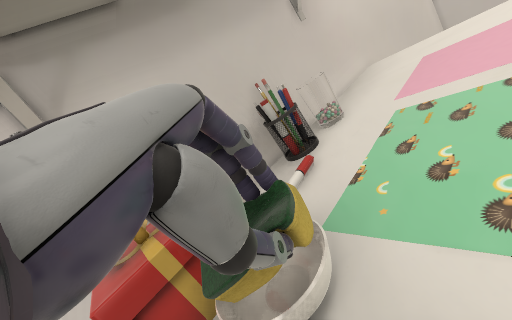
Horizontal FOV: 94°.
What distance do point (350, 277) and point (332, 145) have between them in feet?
0.957

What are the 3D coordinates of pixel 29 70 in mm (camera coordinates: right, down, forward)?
(-333, -132, 355)

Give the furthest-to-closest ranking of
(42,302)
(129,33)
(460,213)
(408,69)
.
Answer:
(408,69)
(129,33)
(460,213)
(42,302)

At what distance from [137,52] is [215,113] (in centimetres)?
39.0

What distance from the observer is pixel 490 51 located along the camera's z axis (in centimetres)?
39.9

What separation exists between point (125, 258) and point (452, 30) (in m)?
0.859

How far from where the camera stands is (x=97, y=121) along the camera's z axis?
0.068m

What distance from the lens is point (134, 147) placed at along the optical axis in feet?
0.229

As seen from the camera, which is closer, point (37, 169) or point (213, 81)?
point (37, 169)

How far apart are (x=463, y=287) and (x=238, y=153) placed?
0.559 feet

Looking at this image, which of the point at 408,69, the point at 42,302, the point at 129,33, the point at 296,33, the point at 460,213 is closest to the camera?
the point at 42,302

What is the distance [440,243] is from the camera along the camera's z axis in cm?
18.6

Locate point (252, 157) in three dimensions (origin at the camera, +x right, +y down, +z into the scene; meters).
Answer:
(-0.003, -0.002, 0.176)

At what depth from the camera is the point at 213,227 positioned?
8.8 centimetres

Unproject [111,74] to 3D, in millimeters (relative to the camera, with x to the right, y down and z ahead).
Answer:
(-247, -146, 412)

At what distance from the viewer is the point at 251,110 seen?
1.834 ft

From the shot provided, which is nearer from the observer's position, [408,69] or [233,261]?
[233,261]

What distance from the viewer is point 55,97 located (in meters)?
0.368

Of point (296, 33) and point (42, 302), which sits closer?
point (42, 302)

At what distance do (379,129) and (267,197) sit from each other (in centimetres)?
30.1

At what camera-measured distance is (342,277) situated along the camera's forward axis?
0.212 m

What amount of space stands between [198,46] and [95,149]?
50.8cm

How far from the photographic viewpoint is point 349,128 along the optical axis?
1.579ft
